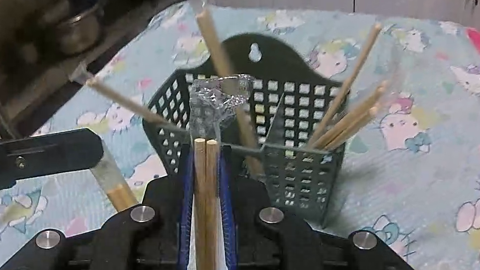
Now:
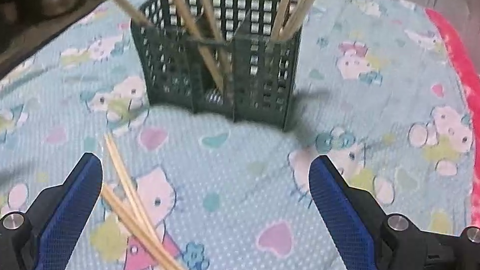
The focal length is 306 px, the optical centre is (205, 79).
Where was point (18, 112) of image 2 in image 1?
[36, 197]
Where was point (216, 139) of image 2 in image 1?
hidden
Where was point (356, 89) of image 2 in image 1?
[403, 163]
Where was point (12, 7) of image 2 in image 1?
[31, 48]
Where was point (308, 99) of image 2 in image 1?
[350, 182]
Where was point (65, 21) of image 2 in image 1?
[87, 59]
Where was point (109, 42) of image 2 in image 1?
hidden
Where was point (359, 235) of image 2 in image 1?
on the gripper
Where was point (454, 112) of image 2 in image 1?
out of view
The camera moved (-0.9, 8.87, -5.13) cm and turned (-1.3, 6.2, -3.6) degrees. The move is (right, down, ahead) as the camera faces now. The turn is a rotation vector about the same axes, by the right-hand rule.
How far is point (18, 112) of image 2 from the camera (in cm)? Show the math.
Match in image 1: (36, 197)
Lens distortion: too large to triangulate
Depth by eye: about 37.3 cm
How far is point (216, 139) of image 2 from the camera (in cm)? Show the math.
Match in image 1: hidden, so can't triangulate
Depth by eye: about 31.9 cm
